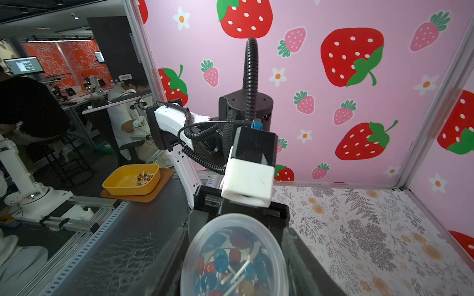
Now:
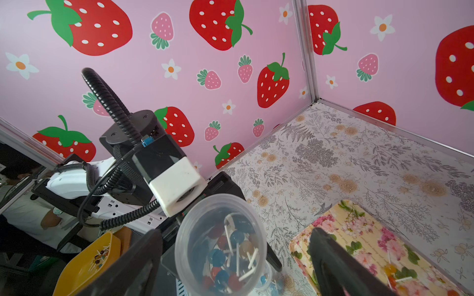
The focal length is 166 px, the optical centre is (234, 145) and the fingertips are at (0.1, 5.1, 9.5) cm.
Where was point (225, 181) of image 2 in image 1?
[282, 218]
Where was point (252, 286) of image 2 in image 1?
out of view
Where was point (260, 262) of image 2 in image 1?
out of view
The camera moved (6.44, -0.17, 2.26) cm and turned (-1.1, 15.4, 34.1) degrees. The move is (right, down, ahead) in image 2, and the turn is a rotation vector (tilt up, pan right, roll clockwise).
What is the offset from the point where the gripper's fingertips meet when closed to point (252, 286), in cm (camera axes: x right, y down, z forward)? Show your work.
Same point in image 1: out of view, so can't triangulate
Depth ≈ 9.7 cm
Right of the camera ≈ 1.1 cm
Down from the camera ≈ 7.8 cm
From the fingertips = (right, down, depth) - fingertips = (1.1, 7.8, 9.7) - (0.1, 5.1, 9.5) = (1.0, 2.7, 0.2) cm
Is that point where the fingertips would close? no
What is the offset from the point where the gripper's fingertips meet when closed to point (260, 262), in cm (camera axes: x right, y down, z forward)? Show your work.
Same point in image 1: out of view, so can't triangulate
Depth ≈ 10.6 cm
Right of the camera ≈ 1.7 cm
Down from the camera ≈ 7.0 cm
From the fingertips = (right, down, depth) - fingertips = (1.7, 7.0, 10.6) - (0.1, 5.1, 9.5) = (1.6, 1.9, 1.1) cm
Is that point where the fingertips would close? no
